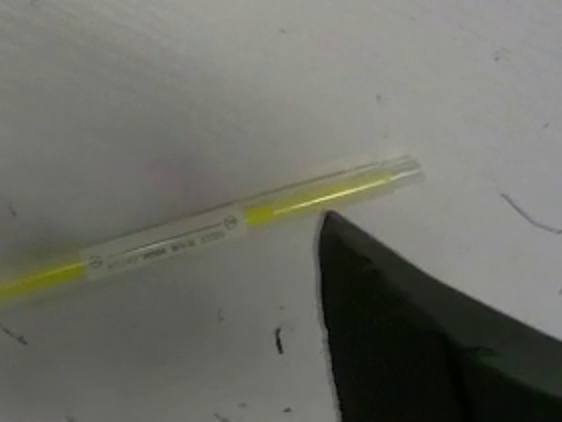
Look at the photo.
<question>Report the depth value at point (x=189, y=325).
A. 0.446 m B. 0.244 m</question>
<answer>B.</answer>
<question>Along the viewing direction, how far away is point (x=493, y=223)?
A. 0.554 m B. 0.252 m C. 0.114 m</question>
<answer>B.</answer>
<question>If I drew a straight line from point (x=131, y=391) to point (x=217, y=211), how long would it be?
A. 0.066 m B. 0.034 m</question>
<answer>A.</answer>
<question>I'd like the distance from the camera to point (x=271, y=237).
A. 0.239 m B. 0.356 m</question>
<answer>A.</answer>
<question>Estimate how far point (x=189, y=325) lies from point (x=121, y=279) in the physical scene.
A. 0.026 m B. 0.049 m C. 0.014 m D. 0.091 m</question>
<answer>A.</answer>
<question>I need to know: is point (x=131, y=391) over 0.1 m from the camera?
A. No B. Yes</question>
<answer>B.</answer>
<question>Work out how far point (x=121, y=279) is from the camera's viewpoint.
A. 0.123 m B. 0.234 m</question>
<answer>B.</answer>
